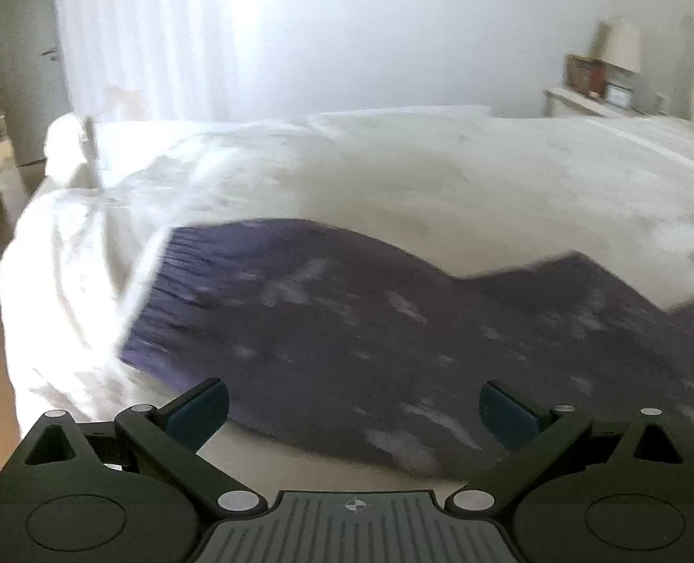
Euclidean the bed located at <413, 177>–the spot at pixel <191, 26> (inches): 40.1
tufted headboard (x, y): no tufted headboard in this image
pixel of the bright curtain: <146, 27>
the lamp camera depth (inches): 45.4
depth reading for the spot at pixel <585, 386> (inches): 7.9
